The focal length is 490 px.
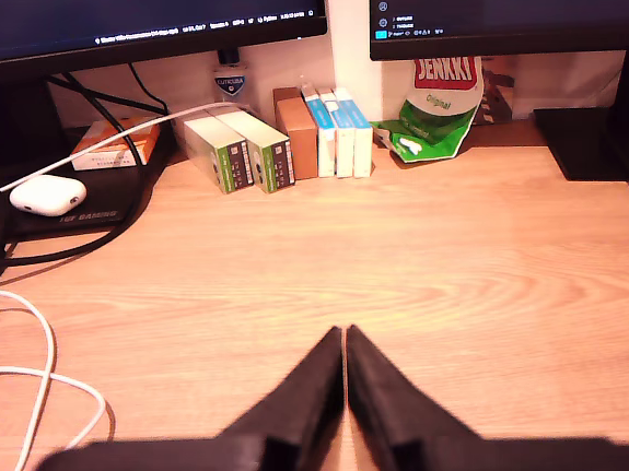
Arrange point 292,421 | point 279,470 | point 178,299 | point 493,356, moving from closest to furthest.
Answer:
point 279,470 → point 292,421 → point 493,356 → point 178,299

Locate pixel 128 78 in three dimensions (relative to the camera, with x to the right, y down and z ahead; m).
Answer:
(-0.213, -0.181, 0.578)

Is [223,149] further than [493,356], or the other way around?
[223,149]

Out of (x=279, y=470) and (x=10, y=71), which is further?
(x=10, y=71)

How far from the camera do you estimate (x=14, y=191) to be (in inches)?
17.96

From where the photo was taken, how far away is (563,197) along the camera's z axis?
1.405 feet

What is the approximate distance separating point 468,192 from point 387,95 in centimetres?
20.3

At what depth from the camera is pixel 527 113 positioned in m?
0.597

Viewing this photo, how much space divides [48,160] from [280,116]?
25.2 centimetres

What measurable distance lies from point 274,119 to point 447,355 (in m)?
0.418

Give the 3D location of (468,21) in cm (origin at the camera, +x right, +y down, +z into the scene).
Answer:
(13.8, -19.2, 43.9)

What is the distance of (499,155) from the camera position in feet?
1.687

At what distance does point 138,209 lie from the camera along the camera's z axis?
0.481 metres

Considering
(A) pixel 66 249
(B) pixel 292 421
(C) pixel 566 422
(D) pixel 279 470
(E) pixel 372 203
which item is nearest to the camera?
(D) pixel 279 470

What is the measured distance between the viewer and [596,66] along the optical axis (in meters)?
0.559

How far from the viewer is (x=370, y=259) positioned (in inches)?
14.80

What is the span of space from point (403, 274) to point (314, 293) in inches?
2.59

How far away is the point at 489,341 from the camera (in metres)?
0.292

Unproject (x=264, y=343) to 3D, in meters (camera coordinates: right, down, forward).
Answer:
(-0.031, 0.068, 0.309)

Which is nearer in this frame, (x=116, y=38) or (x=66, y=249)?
(x=66, y=249)

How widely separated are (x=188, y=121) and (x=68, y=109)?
0.580 ft

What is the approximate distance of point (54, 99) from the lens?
1.964ft

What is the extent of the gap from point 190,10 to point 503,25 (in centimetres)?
28.6
